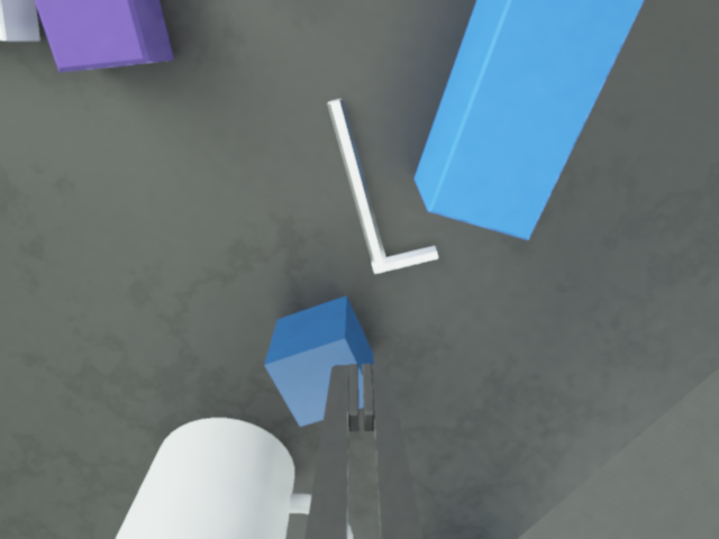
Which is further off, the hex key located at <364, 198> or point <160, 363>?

point <160, 363>

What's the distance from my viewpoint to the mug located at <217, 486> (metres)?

~0.230 m

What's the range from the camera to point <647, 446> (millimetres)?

~1214 mm

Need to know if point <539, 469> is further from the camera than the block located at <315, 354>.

yes

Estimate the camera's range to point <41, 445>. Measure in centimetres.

~27.8 cm

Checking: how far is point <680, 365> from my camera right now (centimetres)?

~25.5 cm

